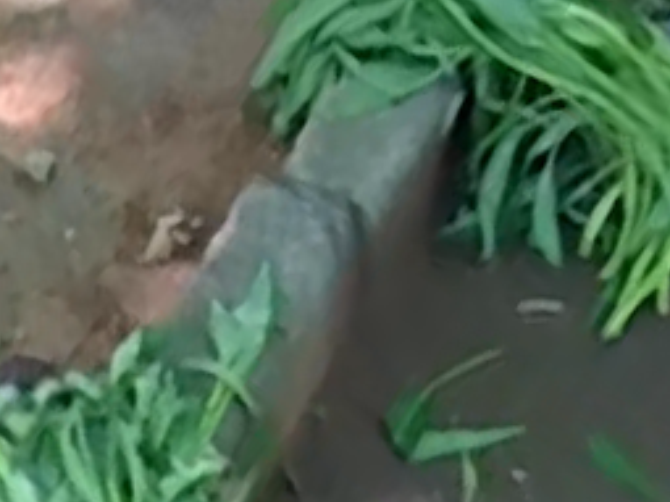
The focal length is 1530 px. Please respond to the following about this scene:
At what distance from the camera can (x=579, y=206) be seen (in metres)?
1.232

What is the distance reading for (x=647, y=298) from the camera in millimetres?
1162

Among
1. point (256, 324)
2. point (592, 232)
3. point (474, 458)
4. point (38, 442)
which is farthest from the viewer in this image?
point (592, 232)

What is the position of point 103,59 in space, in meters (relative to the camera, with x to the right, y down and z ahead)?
(-0.197, -0.164, 1.338)

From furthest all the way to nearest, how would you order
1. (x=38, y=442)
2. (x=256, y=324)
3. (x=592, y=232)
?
(x=592, y=232)
(x=256, y=324)
(x=38, y=442)

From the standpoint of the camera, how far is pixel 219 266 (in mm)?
1013

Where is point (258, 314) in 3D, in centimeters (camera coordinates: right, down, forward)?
(-4.8, 4.0, 98.4)

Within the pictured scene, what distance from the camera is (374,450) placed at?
108.1 cm

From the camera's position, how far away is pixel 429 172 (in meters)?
1.169

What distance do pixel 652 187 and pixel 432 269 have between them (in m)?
0.190

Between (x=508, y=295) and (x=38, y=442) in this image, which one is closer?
(x=38, y=442)

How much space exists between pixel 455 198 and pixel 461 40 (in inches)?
5.31

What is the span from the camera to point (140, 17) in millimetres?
1349

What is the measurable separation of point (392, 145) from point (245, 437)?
28.0 centimetres

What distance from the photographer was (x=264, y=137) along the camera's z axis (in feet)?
4.073

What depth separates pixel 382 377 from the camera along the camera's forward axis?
1.105 meters

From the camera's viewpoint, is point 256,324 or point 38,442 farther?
point 256,324

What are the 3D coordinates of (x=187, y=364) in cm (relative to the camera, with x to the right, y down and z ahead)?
(-9.2, 7.1, 96.6)

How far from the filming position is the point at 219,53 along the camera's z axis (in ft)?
4.379

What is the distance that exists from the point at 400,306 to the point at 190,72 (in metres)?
0.323

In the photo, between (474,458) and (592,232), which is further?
(592,232)

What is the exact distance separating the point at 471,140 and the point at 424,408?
0.233 meters

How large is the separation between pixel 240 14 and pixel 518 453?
51.3cm
